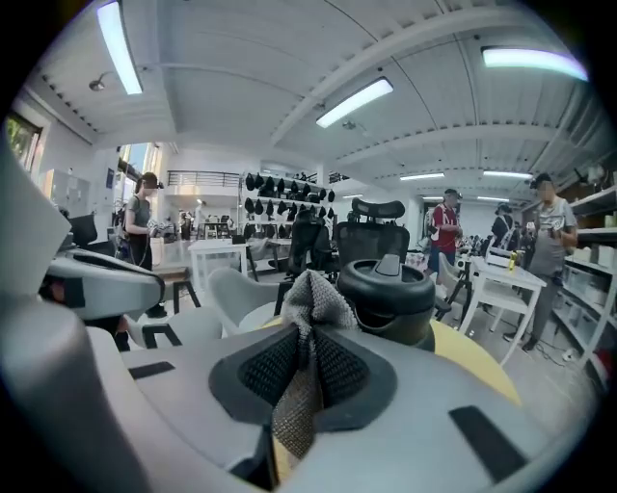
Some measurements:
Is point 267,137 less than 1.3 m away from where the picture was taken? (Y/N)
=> N
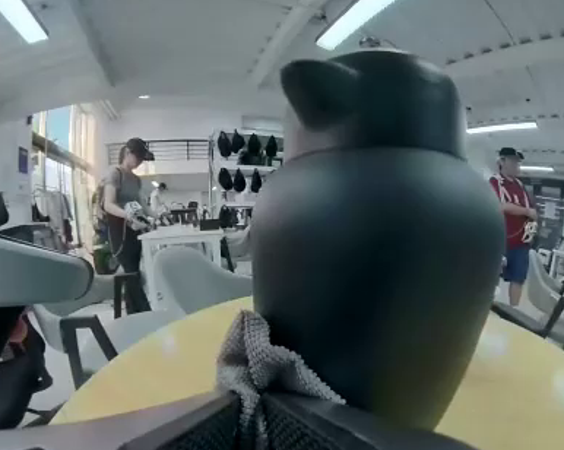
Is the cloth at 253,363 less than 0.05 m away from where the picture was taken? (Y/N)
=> N
